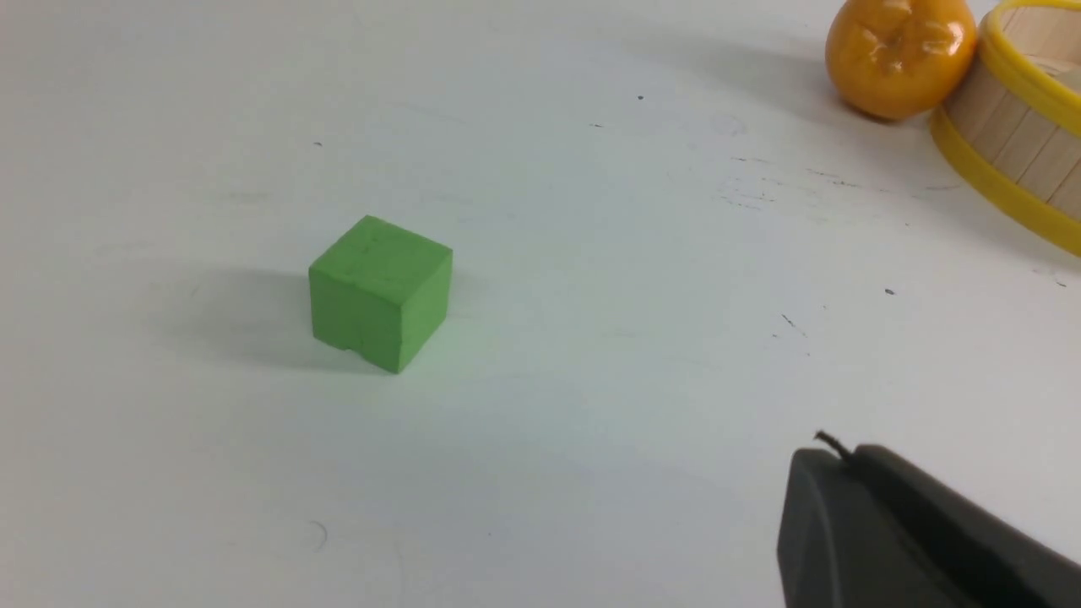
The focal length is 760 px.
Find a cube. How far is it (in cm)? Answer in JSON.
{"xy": [381, 273], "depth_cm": 25.0}
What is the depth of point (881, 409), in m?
0.30
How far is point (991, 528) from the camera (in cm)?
8.9
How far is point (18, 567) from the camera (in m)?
0.20
